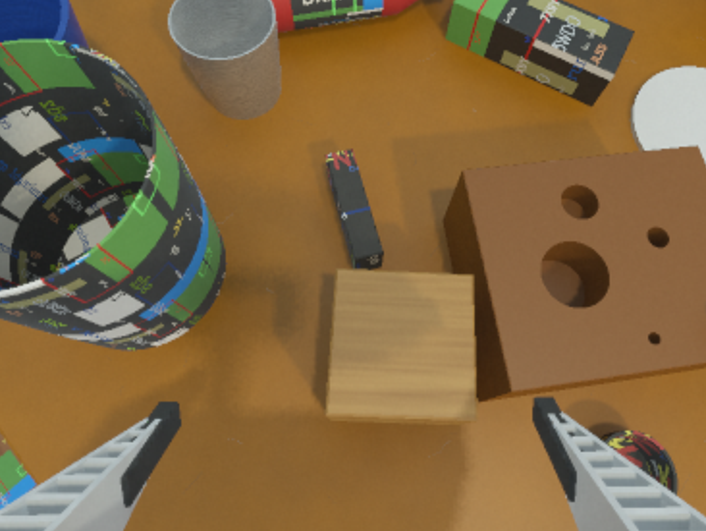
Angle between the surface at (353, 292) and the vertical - 90°
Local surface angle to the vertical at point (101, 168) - 3°
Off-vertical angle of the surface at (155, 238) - 1°
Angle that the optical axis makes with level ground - 72°
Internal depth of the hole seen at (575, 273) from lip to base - 1 inch
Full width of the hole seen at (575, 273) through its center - 1 inch
